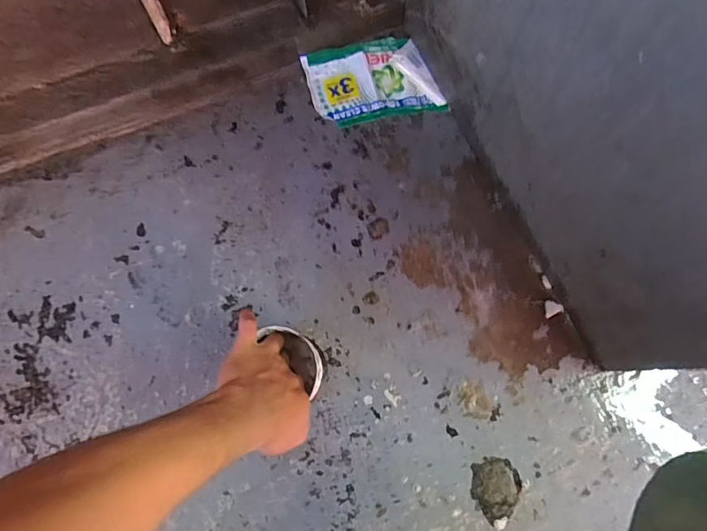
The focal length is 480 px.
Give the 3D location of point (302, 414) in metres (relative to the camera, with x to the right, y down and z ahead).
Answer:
(-0.048, 0.140, 0.447)

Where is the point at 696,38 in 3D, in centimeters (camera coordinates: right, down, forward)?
(19.8, -13.1, 27.3)

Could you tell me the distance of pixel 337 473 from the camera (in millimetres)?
532

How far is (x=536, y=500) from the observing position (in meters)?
0.52

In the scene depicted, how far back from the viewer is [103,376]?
562 mm

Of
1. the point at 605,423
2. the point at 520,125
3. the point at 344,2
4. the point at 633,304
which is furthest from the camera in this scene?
the point at 344,2

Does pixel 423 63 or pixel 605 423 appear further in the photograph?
pixel 423 63

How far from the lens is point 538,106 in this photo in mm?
442

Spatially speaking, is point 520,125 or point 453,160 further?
point 453,160

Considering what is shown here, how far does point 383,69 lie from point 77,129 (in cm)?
40.8

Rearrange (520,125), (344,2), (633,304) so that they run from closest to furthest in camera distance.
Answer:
(633,304) < (520,125) < (344,2)

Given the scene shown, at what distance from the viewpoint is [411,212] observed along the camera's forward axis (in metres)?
0.61

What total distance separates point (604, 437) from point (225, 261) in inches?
19.27

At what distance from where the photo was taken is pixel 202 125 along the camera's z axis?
0.64 metres

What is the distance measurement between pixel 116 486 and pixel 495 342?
0.43 metres

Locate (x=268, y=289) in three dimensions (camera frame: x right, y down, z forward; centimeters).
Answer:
(-10.4, 2.9, 58.4)

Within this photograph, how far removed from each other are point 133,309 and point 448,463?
0.41m

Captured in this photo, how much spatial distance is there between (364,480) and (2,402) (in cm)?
42.6

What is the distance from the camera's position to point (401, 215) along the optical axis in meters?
0.61

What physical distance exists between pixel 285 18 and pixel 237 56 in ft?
0.27

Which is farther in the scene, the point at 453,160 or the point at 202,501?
the point at 453,160

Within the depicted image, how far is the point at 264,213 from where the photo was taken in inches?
24.04

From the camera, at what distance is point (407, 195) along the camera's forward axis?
2.011ft
